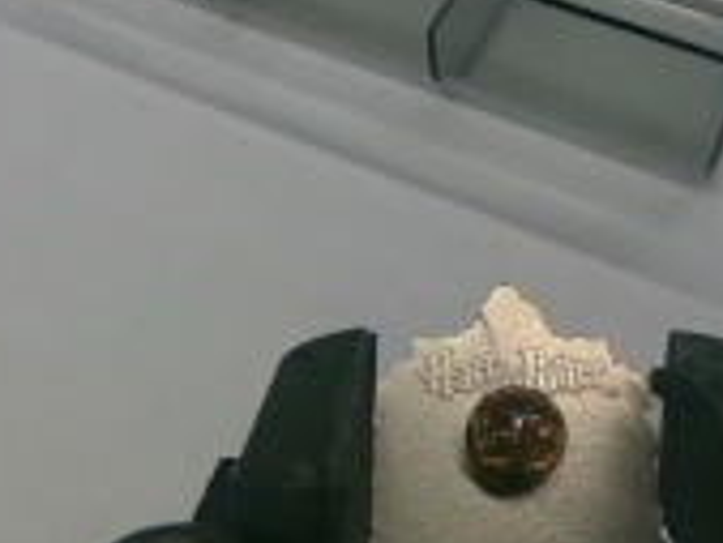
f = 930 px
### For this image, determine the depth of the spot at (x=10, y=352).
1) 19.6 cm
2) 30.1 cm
1

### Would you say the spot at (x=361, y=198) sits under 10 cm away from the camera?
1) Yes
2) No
2

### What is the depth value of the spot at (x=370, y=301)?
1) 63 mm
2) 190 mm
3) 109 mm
2

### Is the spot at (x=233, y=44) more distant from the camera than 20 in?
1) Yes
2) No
2

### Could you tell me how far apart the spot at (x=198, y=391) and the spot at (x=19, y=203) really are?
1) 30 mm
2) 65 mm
2

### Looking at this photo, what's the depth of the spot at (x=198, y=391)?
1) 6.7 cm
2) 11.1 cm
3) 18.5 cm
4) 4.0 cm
3

